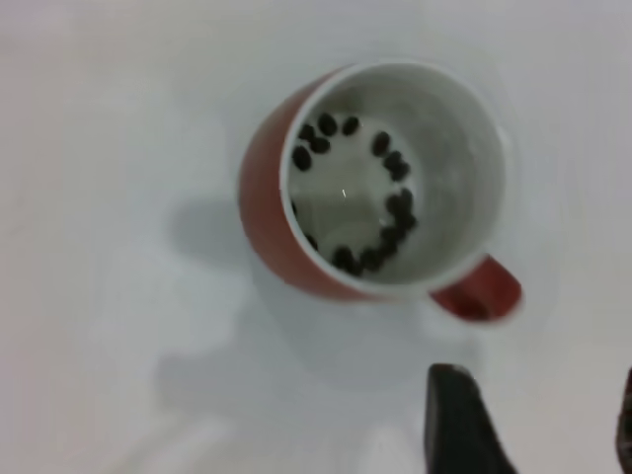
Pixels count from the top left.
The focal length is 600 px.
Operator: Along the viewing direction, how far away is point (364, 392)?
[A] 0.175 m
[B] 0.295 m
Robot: B
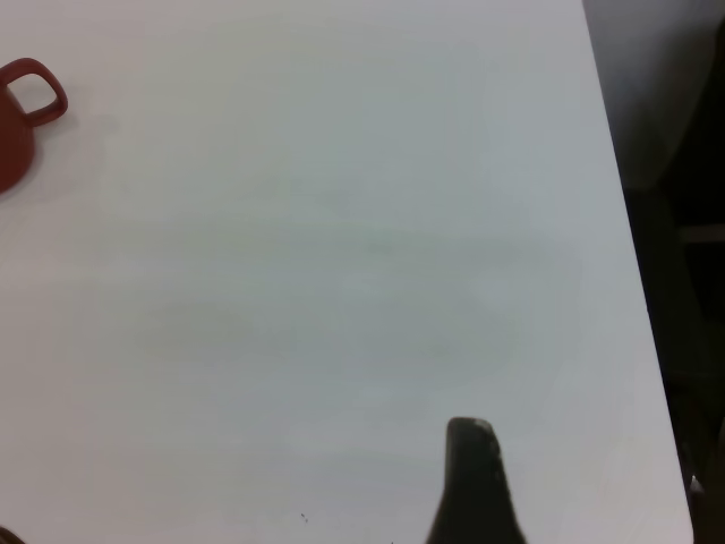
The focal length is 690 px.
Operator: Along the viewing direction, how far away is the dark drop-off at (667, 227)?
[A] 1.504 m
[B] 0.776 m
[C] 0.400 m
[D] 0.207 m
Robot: B
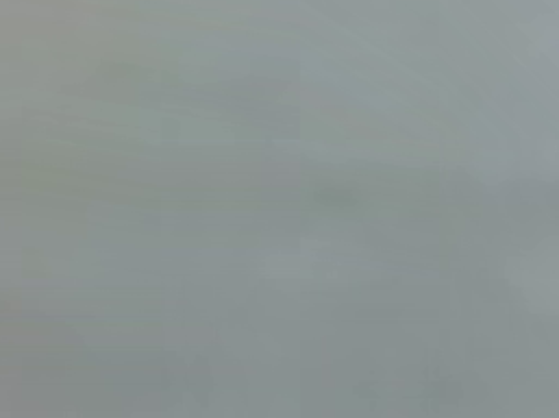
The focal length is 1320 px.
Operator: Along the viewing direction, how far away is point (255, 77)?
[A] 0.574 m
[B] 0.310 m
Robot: A
